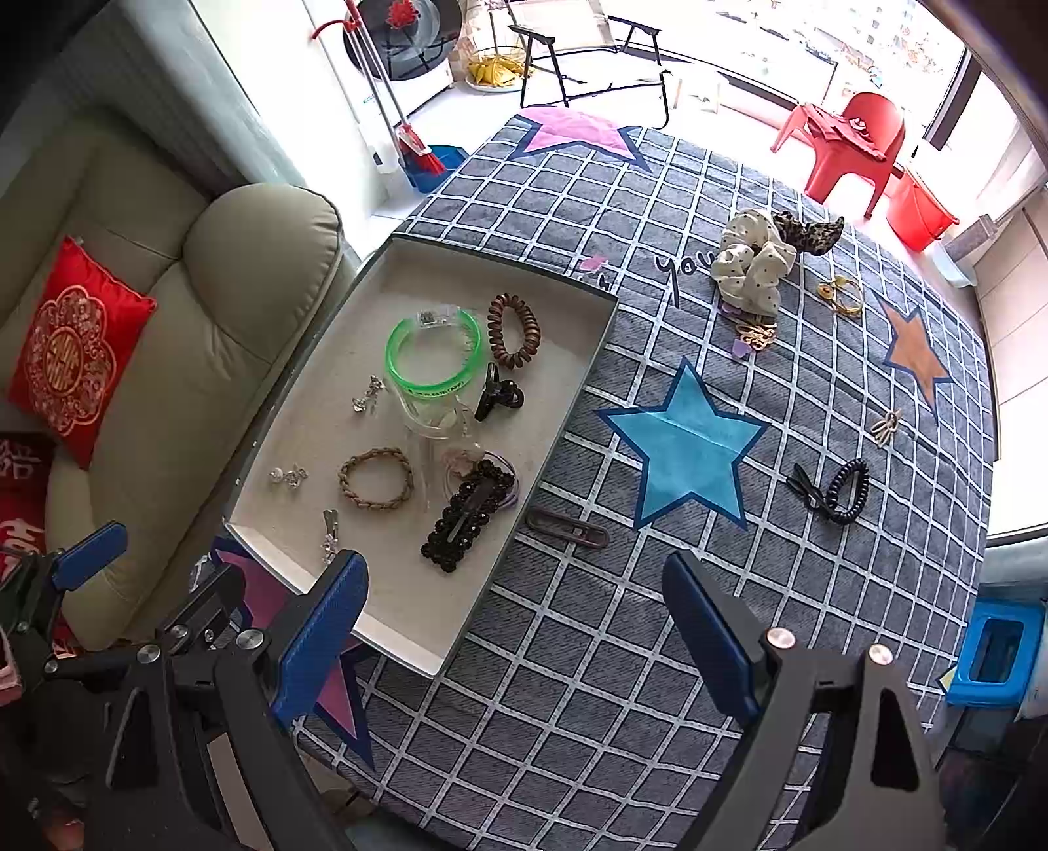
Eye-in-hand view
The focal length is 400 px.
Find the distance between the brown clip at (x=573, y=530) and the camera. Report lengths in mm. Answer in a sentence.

Seen from the camera, the brown clip at (x=573, y=530) lies at a depth of 270 millimetres.

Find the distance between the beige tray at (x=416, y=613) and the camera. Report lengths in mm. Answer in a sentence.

Seen from the camera, the beige tray at (x=416, y=613) lies at a depth of 265 millimetres.

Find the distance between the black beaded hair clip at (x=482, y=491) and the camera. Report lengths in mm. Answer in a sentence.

Seen from the camera, the black beaded hair clip at (x=482, y=491) lies at a depth of 275 millimetres.

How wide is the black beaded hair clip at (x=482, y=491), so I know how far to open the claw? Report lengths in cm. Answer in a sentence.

Edge to edge, the black beaded hair clip at (x=482, y=491) spans 2.7 centimetres.

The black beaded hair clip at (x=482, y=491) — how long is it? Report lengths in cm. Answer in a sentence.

Measured along its longest side, the black beaded hair clip at (x=482, y=491) is about 7.9 centimetres.

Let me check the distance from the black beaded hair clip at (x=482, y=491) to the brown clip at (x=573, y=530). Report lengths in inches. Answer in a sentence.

The distance of the black beaded hair clip at (x=482, y=491) from the brown clip at (x=573, y=530) is about 2.7 inches.

